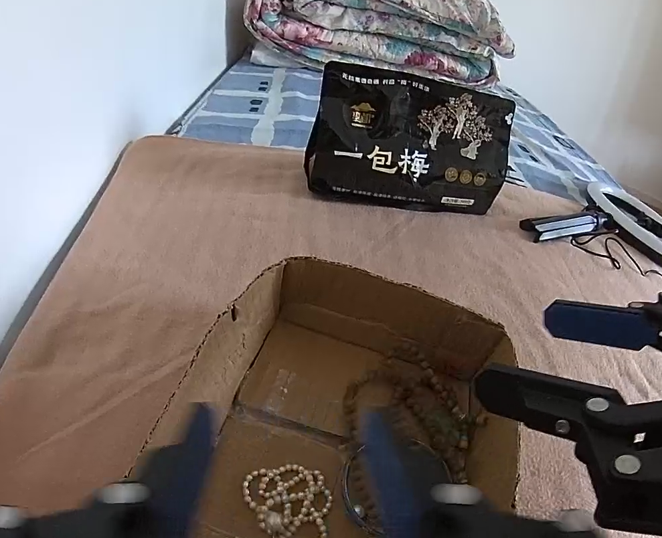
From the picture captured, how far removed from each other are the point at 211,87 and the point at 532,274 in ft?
2.520

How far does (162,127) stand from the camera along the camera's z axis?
0.600m

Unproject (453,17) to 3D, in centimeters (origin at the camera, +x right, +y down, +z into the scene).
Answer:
(33.5, -66.5, 90.6)

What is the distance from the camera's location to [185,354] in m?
0.271

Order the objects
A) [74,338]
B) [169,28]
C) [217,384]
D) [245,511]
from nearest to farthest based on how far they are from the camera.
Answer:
[245,511]
[217,384]
[74,338]
[169,28]

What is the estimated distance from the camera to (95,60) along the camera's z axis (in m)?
0.350

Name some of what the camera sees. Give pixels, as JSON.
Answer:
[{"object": "pearl strand", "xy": [286, 501]}]

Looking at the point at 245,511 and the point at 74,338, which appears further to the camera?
the point at 74,338

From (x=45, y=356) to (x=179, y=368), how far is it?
106mm

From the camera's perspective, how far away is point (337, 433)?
9.46 inches

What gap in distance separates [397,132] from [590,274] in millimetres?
301

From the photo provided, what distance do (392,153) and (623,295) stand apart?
34.8 cm

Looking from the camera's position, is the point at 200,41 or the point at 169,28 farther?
the point at 200,41

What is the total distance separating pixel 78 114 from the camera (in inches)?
13.54

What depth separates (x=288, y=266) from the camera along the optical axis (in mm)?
274

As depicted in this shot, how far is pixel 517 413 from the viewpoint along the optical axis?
0.399 feet

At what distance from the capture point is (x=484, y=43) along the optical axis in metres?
0.965

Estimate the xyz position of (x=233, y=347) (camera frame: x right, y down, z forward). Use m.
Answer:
(-0.058, 0.047, 0.240)
